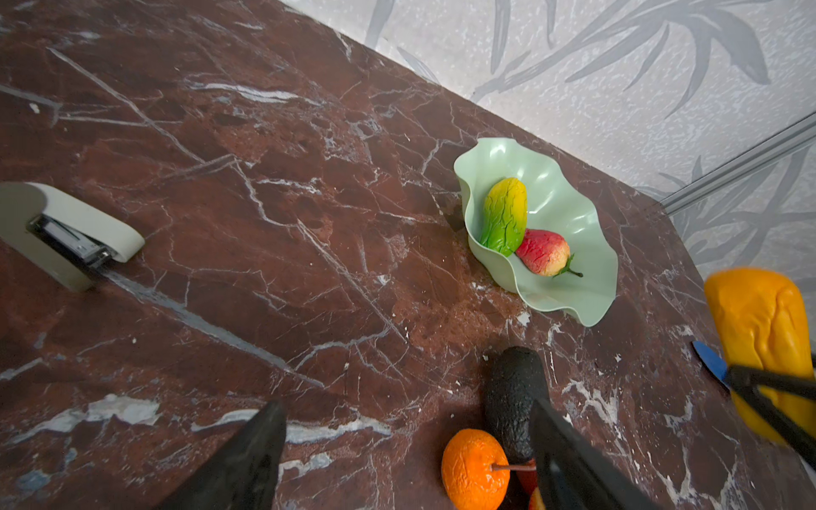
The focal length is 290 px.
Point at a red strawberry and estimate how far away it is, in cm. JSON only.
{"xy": [542, 252], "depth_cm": 33.7}
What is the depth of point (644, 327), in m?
0.433
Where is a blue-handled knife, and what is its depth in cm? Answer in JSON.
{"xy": [715, 364], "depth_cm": 46.9}
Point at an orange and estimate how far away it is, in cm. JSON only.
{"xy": [474, 484], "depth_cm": 19.0}
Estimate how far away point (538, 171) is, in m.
0.391
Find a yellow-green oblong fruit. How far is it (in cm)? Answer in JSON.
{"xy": [505, 202], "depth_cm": 33.0}
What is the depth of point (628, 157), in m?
0.645
